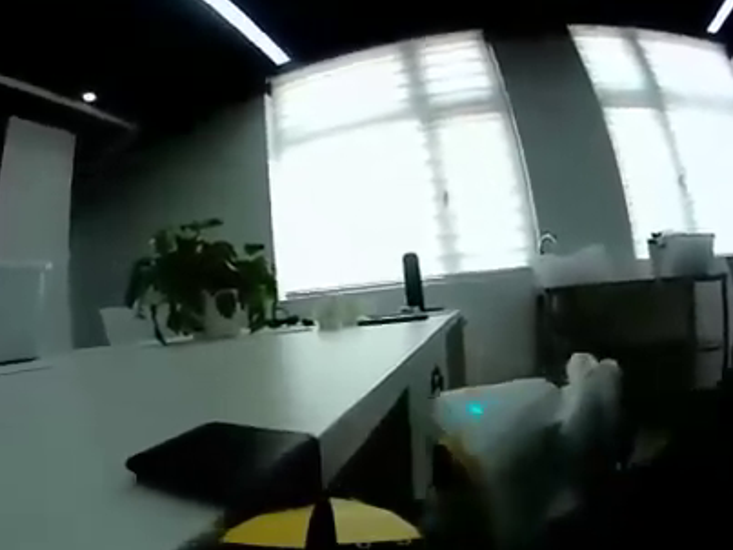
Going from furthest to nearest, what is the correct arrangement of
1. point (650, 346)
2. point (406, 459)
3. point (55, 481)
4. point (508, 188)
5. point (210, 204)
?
point (210, 204) > point (508, 188) > point (650, 346) > point (406, 459) > point (55, 481)

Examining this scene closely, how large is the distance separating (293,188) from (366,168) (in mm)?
556

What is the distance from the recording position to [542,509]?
0.114 m

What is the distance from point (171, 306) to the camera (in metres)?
0.955

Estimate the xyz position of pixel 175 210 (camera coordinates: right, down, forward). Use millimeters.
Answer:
(-1620, -592, 2981)

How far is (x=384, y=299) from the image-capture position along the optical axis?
7.990ft

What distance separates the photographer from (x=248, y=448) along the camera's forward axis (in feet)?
0.371

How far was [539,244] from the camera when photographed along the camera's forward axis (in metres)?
2.209

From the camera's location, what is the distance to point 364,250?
2.558 metres

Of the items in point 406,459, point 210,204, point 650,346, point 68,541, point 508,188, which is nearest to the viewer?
point 68,541

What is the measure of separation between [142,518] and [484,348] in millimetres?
2345

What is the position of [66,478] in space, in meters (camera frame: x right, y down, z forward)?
(-0.106, 0.070, 0.091)

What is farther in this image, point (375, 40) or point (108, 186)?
point (108, 186)

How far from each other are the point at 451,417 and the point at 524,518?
0.051 meters

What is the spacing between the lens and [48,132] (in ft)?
7.421

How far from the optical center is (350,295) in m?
2.448

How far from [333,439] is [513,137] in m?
2.613

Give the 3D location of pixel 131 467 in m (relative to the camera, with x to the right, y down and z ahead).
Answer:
(-0.075, 0.061, 0.095)

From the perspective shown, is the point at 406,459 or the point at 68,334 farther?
the point at 68,334

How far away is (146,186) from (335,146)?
1.874 meters

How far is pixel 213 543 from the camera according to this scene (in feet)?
0.234

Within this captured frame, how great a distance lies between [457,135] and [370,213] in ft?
2.673

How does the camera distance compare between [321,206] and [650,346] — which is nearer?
[650,346]
